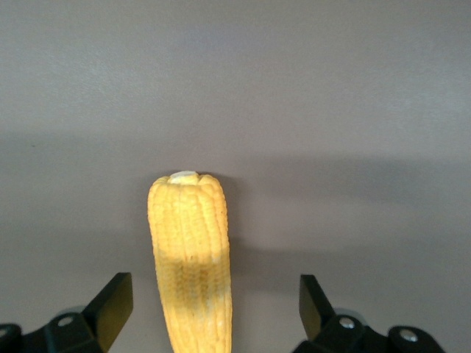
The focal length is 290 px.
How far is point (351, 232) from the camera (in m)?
0.212
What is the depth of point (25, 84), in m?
0.200
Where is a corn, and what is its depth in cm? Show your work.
Location: (190, 249)
Endpoints: (155, 265), (229, 260)
Apparent span = √((229 - 155)² + (265 - 260)²) = 74 px
True span ≈ 4.8 cm
Depth = focal length × true span / apparent span = 290 × 4.8 / 74 = 18.8 cm
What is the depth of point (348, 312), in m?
0.225
